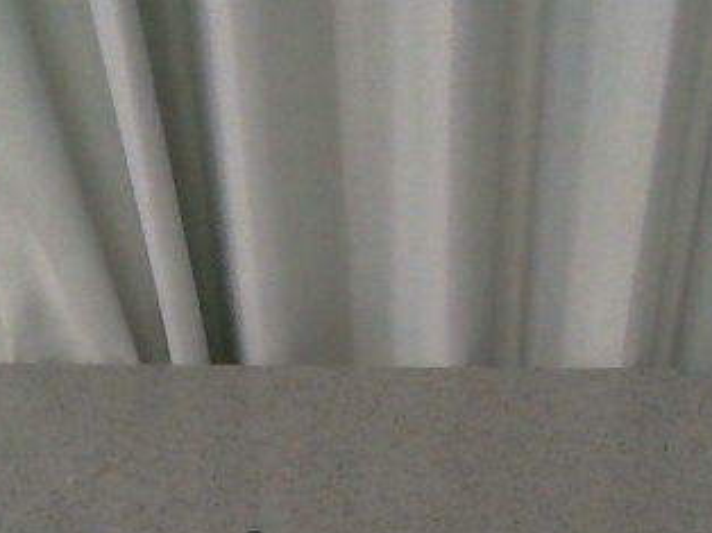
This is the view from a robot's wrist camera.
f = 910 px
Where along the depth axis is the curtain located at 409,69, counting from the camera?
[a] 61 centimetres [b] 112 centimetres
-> [a] 61 centimetres
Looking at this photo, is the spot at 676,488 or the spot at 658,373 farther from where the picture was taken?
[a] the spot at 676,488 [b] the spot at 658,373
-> [b] the spot at 658,373
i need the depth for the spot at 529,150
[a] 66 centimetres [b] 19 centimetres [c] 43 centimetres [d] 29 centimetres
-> [a] 66 centimetres
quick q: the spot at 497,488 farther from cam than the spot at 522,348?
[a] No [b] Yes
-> [a] No
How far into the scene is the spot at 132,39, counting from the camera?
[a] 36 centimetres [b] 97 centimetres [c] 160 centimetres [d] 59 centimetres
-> [d] 59 centimetres
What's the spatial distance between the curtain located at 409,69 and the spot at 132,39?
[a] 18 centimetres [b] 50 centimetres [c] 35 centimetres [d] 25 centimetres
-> [a] 18 centimetres
